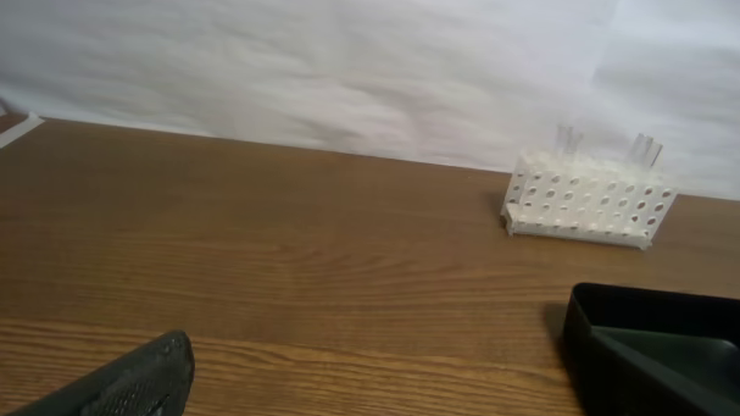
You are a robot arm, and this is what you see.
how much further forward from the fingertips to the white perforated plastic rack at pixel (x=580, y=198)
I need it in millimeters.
365 millimeters
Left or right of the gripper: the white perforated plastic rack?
Right
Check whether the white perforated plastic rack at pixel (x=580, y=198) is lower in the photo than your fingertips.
No
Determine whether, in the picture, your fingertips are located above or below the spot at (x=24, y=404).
Above
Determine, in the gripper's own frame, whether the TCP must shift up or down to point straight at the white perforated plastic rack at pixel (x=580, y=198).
Down
